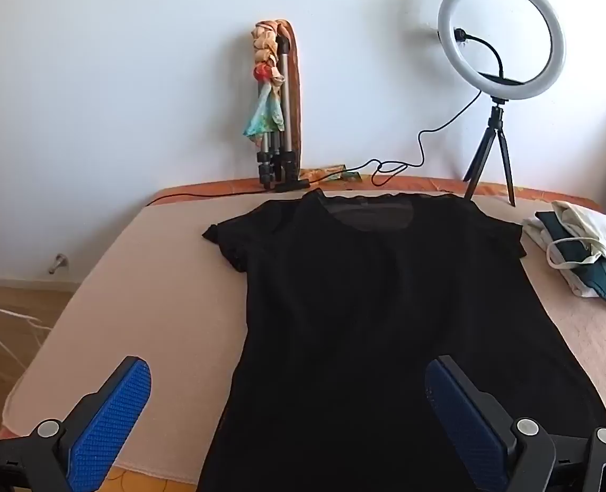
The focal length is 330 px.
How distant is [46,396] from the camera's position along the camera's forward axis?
24.5 cm

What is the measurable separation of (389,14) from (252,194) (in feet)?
1.511

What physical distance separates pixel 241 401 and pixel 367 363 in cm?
11.9

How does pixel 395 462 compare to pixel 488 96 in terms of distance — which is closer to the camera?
pixel 395 462

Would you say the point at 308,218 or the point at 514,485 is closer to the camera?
the point at 514,485

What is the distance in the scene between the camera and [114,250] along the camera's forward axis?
487 mm

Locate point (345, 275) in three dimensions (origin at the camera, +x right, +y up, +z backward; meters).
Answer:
(0.051, -0.036, -0.389)

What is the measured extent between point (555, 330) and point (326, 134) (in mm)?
548

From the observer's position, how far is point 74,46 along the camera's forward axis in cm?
50.6

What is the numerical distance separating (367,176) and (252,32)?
0.379 meters

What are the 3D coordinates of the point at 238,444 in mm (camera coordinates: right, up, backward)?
(-50, -156, -219)

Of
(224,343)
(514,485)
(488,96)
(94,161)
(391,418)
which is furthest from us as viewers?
(94,161)

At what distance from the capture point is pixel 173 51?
54.4 centimetres

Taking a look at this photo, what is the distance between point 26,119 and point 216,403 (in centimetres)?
89.3

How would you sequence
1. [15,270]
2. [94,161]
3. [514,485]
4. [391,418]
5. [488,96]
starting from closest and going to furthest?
[514,485], [391,418], [488,96], [94,161], [15,270]

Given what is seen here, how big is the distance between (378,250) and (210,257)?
23.5 cm

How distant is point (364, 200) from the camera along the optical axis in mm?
577

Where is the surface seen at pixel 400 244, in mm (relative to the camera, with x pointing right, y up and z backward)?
(139, 4, -449)

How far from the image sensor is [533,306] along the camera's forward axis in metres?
0.333

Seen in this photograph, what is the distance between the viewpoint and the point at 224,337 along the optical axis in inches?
12.94

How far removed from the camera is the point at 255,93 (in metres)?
0.605

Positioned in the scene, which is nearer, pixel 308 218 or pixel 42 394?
pixel 42 394

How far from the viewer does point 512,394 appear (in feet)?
0.787
